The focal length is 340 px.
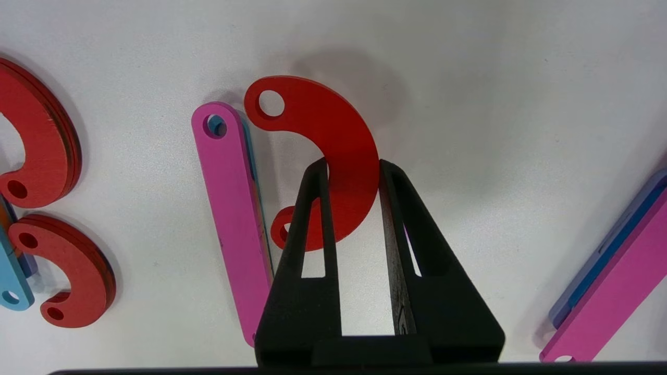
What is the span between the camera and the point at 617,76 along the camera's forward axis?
118 millimetres

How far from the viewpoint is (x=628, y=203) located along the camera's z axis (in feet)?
0.444

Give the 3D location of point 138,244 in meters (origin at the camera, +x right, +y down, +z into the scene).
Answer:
(-0.099, 0.031, 0.173)

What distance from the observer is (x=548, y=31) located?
11.5 centimetres

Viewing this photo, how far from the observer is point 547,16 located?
4.47 inches

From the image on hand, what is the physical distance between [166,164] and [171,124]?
0.020 metres

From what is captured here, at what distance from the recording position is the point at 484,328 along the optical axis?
6.7 centimetres

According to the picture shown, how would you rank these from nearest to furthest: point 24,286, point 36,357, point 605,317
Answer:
1. point 605,317
2. point 24,286
3. point 36,357

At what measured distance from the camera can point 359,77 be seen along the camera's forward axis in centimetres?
12.8

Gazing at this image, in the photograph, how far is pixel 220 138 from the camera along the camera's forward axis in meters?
0.135

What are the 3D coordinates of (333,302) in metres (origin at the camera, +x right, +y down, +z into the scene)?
(0.001, 0.026, 0.073)

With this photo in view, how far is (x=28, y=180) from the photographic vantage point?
155 mm

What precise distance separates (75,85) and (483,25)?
166mm

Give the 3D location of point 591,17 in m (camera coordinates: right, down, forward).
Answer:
(0.088, -0.056, 0.112)

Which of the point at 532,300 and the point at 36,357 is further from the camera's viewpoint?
the point at 36,357

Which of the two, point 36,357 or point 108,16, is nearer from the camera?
point 108,16

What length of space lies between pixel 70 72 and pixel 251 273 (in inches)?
4.63

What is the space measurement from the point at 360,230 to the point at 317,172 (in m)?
0.049

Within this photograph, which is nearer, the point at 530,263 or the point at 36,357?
the point at 530,263

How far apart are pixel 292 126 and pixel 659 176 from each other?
0.141 metres

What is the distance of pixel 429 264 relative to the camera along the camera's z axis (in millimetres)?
88

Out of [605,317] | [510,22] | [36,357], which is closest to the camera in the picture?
[510,22]

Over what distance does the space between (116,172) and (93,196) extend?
2.1 cm
